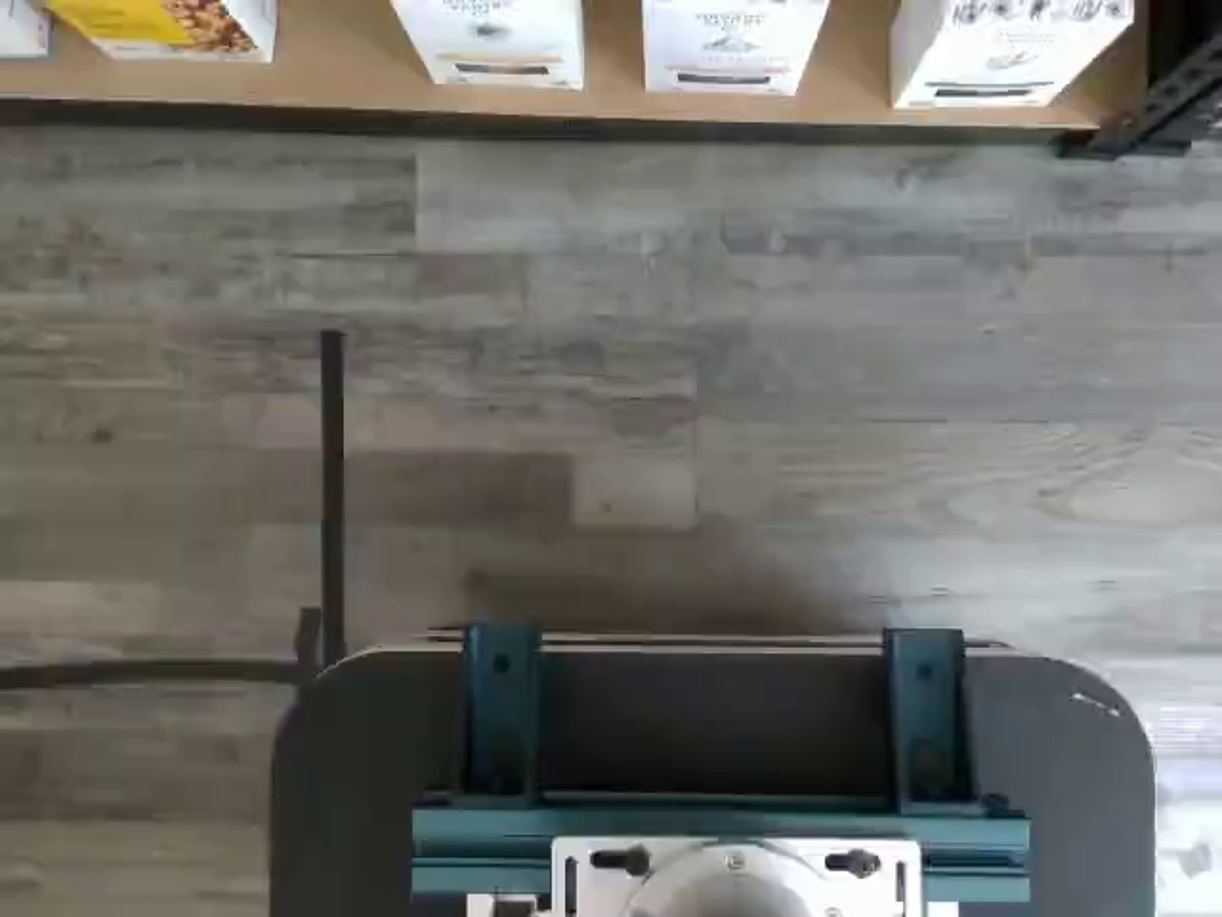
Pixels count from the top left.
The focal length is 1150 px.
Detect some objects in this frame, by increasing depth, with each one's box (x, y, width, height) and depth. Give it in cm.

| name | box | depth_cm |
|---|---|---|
| white box | [892, 0, 242, 107] | 78.9 |
| white box | [643, 0, 186, 96] | 81.2 |

